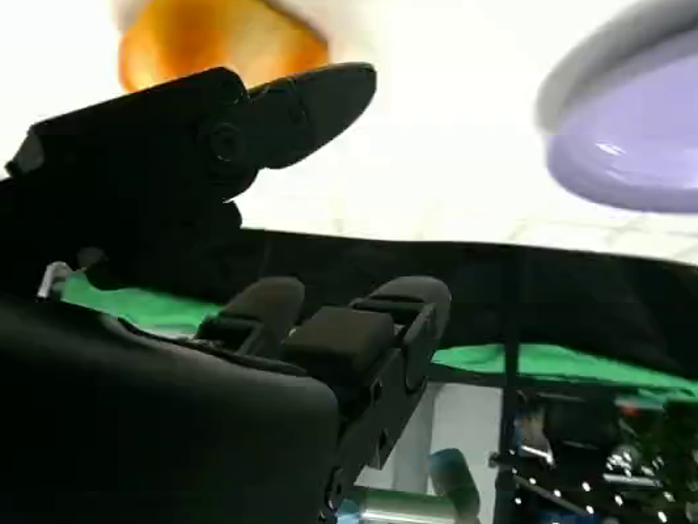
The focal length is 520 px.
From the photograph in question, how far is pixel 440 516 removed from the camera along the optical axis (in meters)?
1.310

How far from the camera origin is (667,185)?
0.317 m

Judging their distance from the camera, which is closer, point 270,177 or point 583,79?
point 583,79

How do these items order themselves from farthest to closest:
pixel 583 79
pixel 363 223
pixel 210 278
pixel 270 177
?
pixel 210 278 → pixel 363 223 → pixel 270 177 → pixel 583 79

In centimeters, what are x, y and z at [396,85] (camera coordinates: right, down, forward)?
(2.6, -9.6, 28.0)

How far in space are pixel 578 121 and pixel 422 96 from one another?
0.083 metres

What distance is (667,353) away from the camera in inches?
33.73

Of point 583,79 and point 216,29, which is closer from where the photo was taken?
point 216,29

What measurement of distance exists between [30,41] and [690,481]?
15.606ft

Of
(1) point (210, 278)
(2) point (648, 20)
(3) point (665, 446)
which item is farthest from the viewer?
(3) point (665, 446)

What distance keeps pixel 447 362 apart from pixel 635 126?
71.4cm

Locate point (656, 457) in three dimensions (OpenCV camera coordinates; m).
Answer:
(2.313, 1.477, 3.814)

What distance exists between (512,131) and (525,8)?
10.9cm

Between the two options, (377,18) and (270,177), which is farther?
(270,177)

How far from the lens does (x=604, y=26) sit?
0.715ft

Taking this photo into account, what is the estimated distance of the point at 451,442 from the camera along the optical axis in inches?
65.00

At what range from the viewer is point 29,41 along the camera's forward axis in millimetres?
268

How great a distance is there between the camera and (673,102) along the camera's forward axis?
252 millimetres

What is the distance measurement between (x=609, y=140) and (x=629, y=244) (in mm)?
260

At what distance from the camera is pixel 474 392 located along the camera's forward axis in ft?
5.549

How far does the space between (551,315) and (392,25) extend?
0.738 metres

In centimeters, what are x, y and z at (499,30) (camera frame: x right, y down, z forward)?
(6.7, -10.3, 22.8)

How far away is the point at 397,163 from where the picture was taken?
382 millimetres
